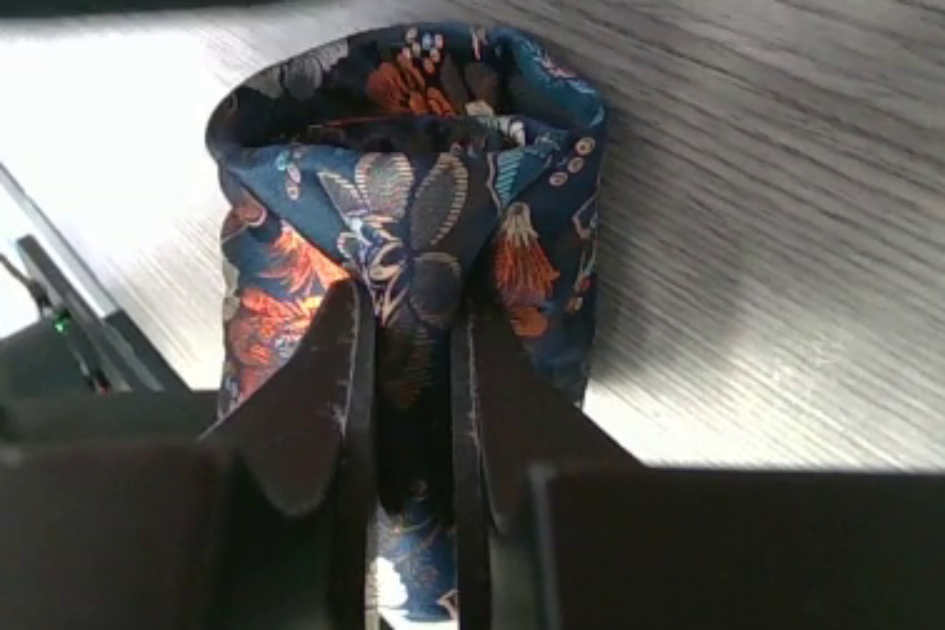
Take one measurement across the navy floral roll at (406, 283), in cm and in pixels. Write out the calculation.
Real span ≈ 9.3 cm
Endpoints: (406, 28), (406, 613)
Span in the image = 613 - 28 = 585 px
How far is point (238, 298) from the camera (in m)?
0.15
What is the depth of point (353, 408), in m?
0.10
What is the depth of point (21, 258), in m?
0.66
